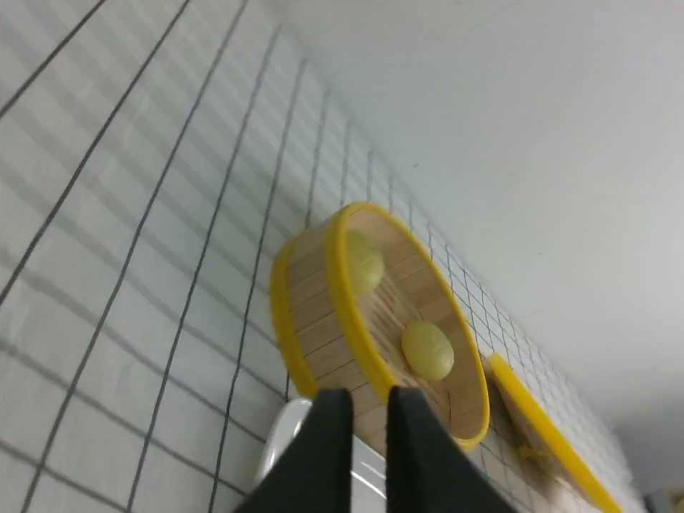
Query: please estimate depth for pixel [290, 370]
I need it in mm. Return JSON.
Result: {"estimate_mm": 473}
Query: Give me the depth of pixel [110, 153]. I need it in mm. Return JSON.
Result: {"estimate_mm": 441}
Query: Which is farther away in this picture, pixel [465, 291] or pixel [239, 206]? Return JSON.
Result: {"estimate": "pixel [465, 291]"}
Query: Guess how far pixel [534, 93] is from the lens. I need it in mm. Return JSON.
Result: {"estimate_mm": 795}
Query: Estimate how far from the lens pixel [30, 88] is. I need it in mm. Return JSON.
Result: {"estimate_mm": 409}
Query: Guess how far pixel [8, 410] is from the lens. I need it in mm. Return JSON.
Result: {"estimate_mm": 296}
